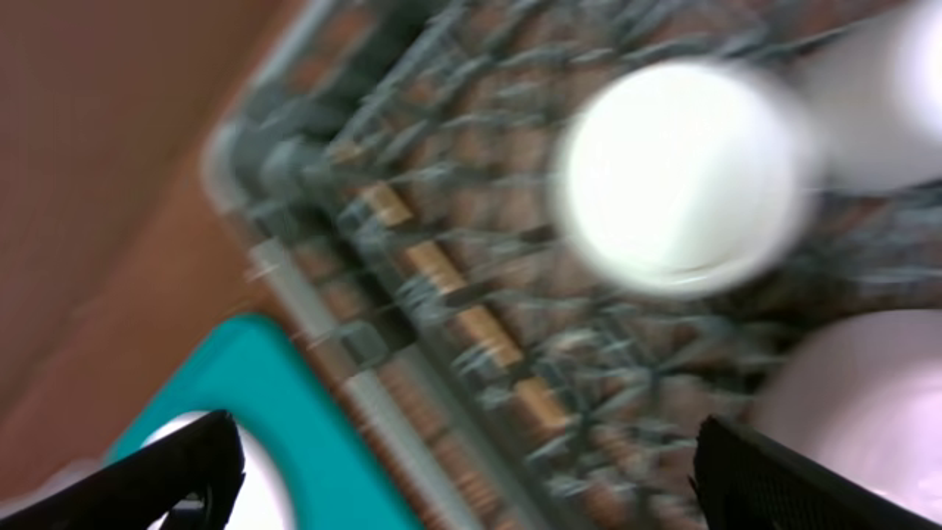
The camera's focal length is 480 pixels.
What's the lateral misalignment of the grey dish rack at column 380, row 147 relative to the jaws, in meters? left by 0.064
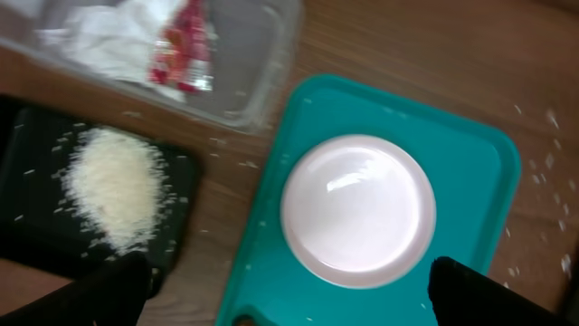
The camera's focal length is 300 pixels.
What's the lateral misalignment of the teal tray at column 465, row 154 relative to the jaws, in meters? right by 0.228
